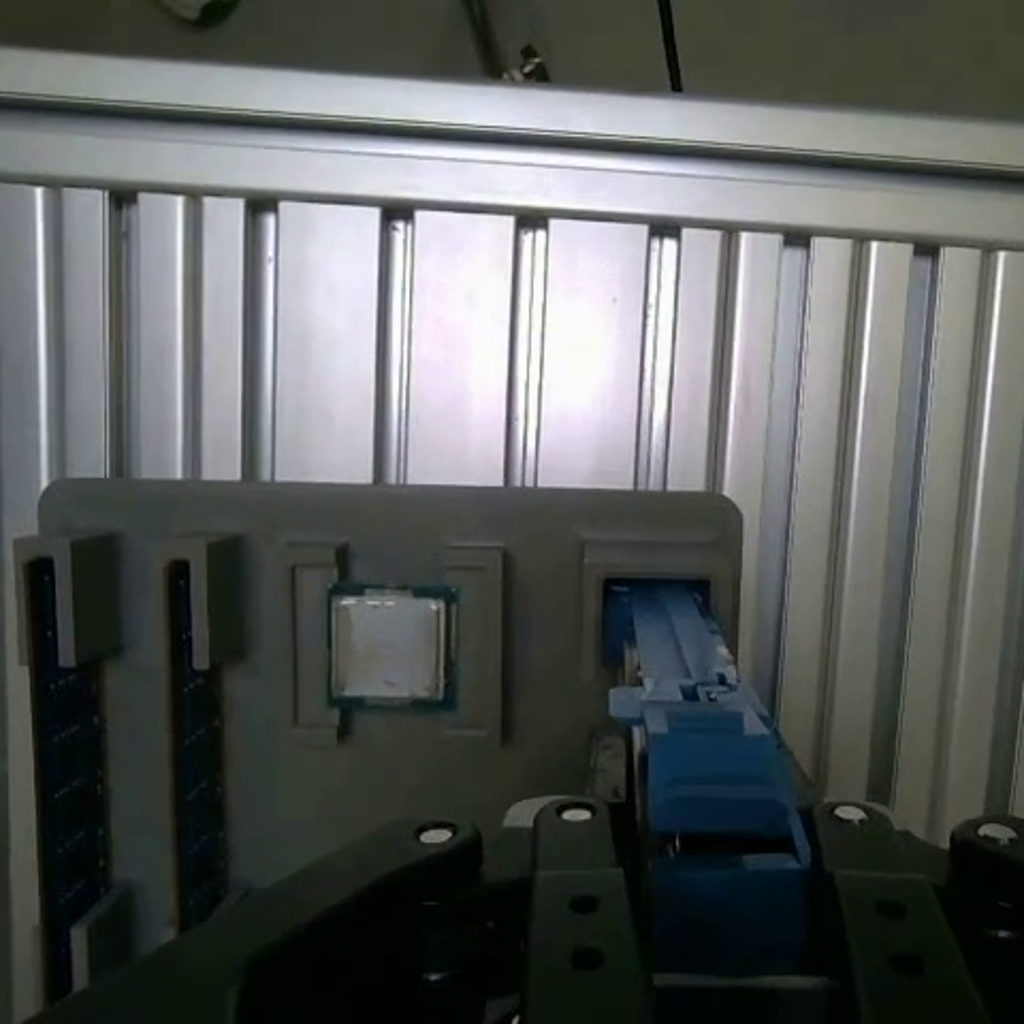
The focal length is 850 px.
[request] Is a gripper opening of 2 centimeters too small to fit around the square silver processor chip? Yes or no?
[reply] Yes
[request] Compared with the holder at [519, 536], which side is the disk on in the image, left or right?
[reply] Right
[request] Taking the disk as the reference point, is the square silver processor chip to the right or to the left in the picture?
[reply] Left
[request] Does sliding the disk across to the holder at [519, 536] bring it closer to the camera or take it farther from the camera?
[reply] Farther
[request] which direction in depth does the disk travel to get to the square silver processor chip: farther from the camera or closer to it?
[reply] Farther
